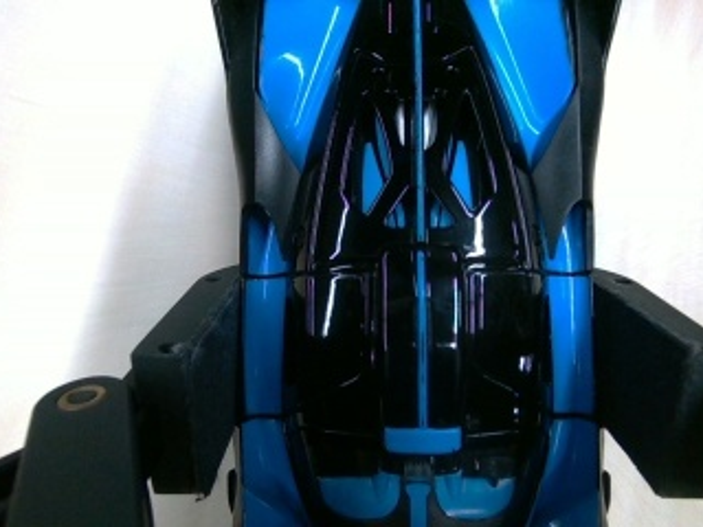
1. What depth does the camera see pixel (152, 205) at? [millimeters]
119
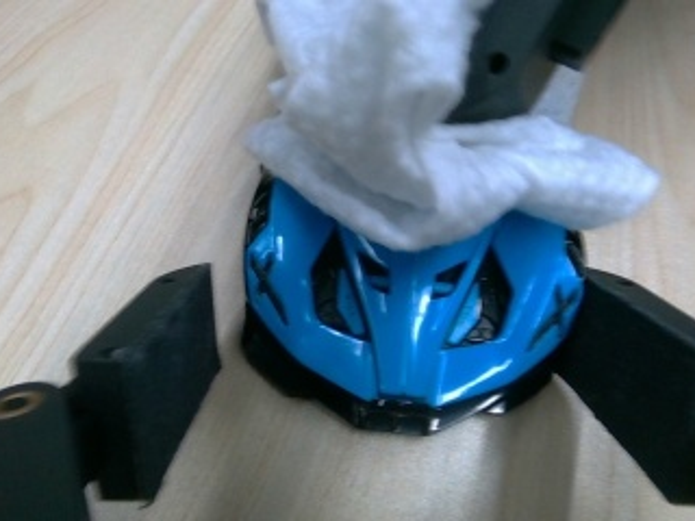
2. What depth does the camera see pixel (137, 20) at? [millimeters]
153
